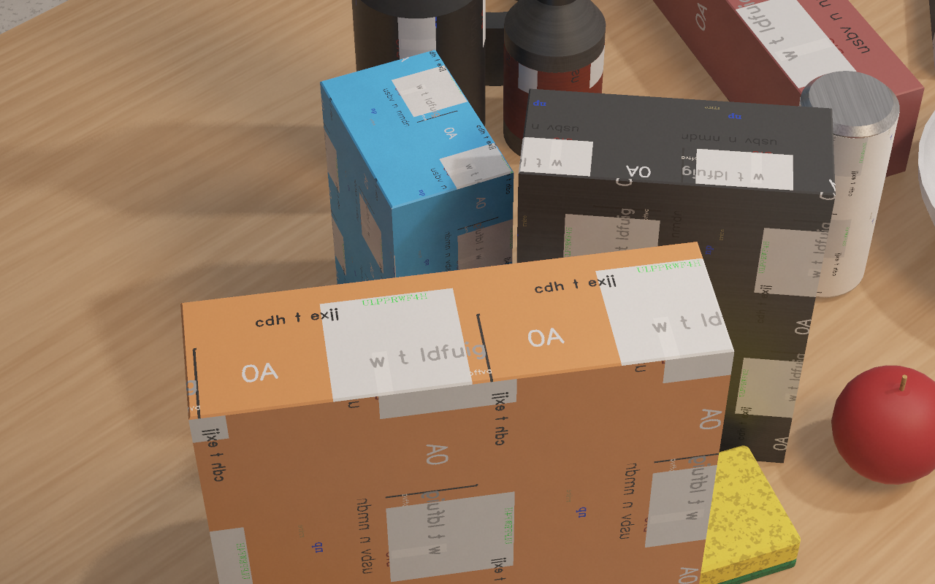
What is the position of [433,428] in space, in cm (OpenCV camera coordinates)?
(-1.3, 5.0, 68.3)

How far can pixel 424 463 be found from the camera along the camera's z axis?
2.291 ft

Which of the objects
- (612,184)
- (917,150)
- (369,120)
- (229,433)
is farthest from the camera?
(917,150)

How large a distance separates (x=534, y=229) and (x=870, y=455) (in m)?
0.221

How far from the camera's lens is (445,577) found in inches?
29.75

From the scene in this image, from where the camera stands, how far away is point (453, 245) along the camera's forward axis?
3.090ft

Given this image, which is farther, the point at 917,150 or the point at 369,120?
the point at 917,150

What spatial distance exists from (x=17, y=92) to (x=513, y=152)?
1.075ft

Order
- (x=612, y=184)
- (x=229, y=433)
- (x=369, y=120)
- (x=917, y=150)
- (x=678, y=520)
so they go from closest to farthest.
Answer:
(x=229, y=433), (x=678, y=520), (x=612, y=184), (x=369, y=120), (x=917, y=150)

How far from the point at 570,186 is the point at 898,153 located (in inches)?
13.74

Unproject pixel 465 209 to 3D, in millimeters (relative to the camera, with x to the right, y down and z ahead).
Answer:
(-1, -41, 927)

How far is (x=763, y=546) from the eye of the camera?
3.052ft

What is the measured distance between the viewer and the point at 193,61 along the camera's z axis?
122.5 cm

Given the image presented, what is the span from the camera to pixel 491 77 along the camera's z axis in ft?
3.941

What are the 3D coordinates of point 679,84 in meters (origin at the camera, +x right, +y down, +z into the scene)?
(0.138, -0.135, 1.206)

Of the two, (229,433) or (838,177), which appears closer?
(229,433)

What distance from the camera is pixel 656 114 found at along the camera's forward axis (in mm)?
885

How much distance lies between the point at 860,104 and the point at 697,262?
321 mm

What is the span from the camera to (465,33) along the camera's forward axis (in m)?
1.040

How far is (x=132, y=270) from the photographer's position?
43.16 inches

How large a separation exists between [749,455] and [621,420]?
0.947 feet

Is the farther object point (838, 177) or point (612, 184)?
point (838, 177)

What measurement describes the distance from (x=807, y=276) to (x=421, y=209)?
7.51 inches
